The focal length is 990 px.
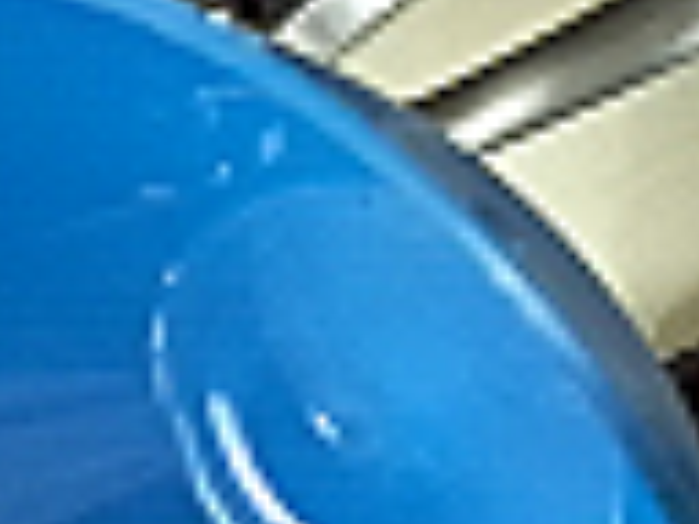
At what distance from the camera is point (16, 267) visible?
0.19 metres

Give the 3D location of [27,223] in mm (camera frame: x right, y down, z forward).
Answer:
(-55, -6, 187)

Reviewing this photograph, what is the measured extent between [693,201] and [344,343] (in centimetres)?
80.6

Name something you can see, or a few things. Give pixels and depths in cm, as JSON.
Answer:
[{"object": "blue bowl", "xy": [147, 409], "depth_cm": 21.1}]

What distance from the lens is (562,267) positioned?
107mm

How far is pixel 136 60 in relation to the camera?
0.15 m

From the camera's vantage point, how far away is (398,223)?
17.3 cm

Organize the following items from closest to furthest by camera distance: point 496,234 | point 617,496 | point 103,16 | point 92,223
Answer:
point 496,234 < point 103,16 < point 617,496 < point 92,223

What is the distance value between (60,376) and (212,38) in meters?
0.11

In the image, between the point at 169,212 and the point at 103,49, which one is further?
the point at 169,212

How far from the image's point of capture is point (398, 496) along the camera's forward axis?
0.632 feet

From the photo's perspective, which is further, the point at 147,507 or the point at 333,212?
the point at 147,507

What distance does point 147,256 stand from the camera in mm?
197

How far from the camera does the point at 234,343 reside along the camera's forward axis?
20.2 cm

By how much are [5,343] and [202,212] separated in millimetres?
45

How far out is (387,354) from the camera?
0.610 feet

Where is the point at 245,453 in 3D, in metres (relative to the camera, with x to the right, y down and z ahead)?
(-0.021, 0.040, 0.211)

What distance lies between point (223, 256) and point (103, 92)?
4.3 cm
